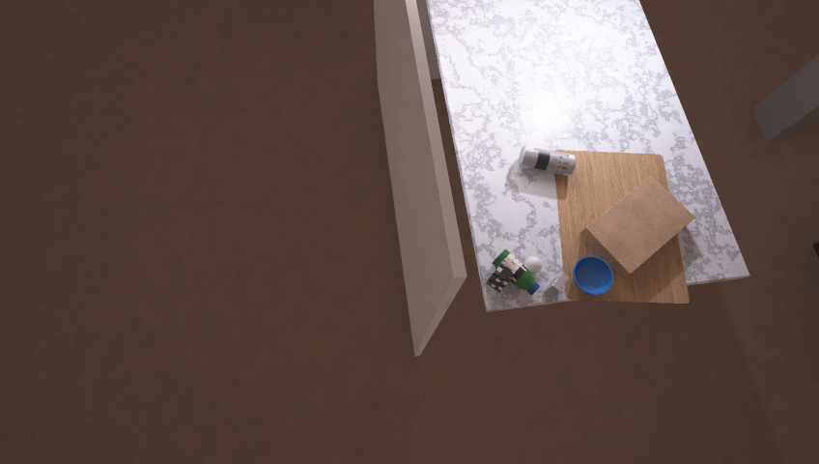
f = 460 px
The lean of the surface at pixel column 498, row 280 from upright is 1°.
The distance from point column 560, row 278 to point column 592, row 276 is 12.0 centimeters.
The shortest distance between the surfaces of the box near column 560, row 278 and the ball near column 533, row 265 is 3.7 centimeters.
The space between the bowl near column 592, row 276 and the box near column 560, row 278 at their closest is 2.4 centimeters.
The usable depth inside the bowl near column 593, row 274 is 2.9 centimeters.
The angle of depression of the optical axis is 70°.
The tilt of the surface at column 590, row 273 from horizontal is 1°.
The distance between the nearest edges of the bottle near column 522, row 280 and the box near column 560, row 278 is 1.6 centimeters.
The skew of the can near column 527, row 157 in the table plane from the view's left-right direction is 12°.
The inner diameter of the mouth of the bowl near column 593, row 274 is 8.7 centimeters.
